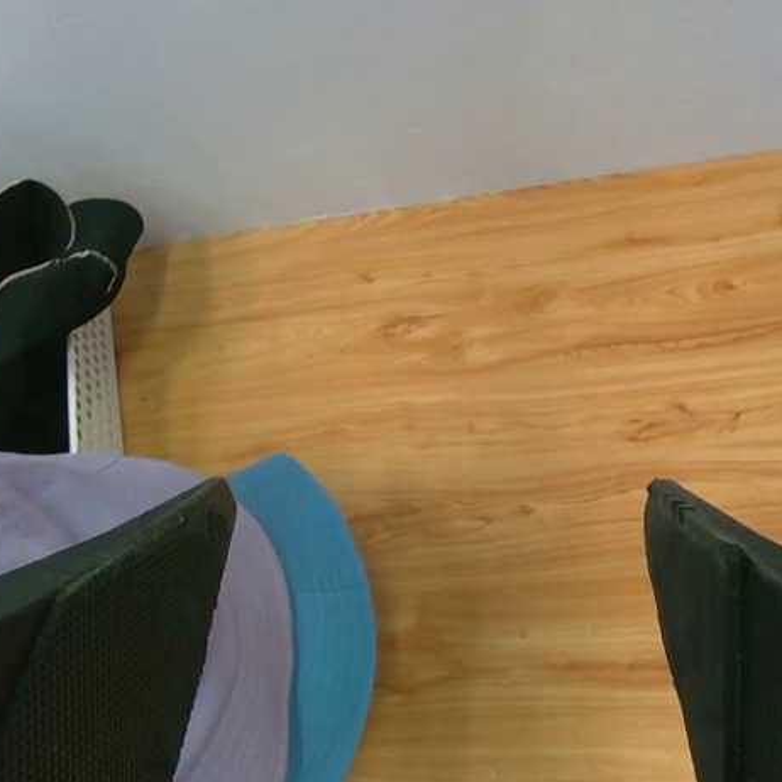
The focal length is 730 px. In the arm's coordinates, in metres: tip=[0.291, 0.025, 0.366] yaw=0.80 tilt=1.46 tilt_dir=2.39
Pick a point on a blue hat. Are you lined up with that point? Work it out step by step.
Blue hat: at (324, 728)
Spot straight below the gripper: (564, 755)
Error right in the picture ≈ -0.116 m
Error up in the picture ≈ 0.000 m
Picture right, in the arm's axes = (cos(yaw), sin(yaw)) = (cos(0.80), sin(0.80)) = (0.697, 0.717)
Picture up, in the arm's axes = (-sin(yaw), cos(yaw)) = (-0.717, 0.697)
Move = error right × picture right + error up × picture up = -0.116 × (0.697, 0.717) + 0.000 × (-0.717, 0.697) = (-0.081, -0.083) m
Target = tip + move = (0.291, 0.025) + (-0.081, -0.083) = (0.210, -0.058) m
Length of the move = √((-0.081)² + (-0.083)²) = 0.116 m
Lined up (within 0.02 m)? 0.116 ≥ 0.02, so no
